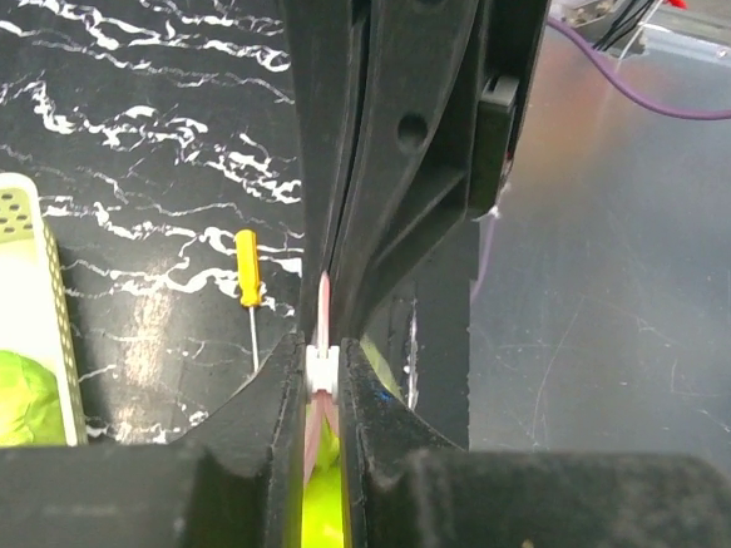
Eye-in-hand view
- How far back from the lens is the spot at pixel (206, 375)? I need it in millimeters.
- ~444 mm
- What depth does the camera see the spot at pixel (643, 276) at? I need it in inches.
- ~23 in
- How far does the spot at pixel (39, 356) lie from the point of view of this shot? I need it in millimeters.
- ~410 mm
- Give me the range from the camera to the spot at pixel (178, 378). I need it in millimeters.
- ~438 mm
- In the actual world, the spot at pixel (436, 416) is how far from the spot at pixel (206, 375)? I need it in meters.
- ~0.20 m
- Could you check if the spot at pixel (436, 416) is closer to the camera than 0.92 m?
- yes
